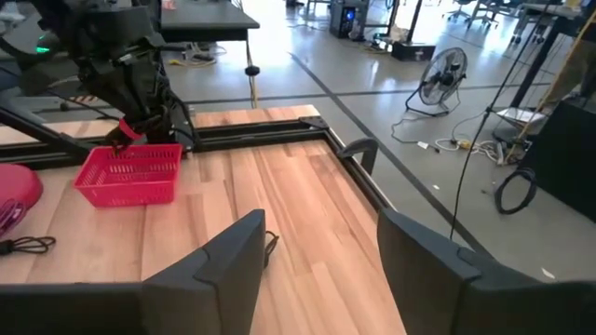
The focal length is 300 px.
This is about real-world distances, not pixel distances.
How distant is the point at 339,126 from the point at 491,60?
3.334m

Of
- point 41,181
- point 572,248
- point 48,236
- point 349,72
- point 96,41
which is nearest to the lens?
point 96,41

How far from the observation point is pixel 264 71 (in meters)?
3.511

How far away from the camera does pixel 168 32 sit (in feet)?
3.263

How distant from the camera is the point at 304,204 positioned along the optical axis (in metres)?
0.544

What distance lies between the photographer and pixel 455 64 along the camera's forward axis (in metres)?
2.721

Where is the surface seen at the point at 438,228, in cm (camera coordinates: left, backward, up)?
(-80.4, -169.1, -33.3)

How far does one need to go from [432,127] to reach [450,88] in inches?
21.02

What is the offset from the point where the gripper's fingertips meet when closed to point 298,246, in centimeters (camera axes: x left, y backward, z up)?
(0.6, -35.9, -10.1)

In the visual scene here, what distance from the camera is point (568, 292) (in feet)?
0.135

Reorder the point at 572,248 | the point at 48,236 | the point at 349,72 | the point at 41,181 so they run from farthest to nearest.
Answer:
the point at 349,72
the point at 572,248
the point at 41,181
the point at 48,236

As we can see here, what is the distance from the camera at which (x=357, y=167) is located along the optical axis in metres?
0.627

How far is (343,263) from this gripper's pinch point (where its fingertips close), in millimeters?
365

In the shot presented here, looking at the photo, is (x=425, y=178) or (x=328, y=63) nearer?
(x=425, y=178)

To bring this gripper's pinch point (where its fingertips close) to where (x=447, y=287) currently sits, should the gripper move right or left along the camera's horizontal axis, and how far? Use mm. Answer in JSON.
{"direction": "right", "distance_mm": 23}

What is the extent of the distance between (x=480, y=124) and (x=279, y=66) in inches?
88.89

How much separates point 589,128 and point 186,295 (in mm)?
2440

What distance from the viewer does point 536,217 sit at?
1818mm

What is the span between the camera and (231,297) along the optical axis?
0.213 feet

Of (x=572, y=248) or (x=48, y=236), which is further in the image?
(x=572, y=248)

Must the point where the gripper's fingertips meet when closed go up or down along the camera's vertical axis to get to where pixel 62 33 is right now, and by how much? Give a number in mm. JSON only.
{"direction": "up", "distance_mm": 171}

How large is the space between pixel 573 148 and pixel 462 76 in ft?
4.138

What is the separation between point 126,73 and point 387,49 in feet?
15.145

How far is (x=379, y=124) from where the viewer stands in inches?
105.08

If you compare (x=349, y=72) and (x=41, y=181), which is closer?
(x=41, y=181)

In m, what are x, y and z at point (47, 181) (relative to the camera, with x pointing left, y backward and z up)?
(0.443, -0.533, -0.023)

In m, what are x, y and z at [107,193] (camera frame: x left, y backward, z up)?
(0.296, -0.472, -0.037)
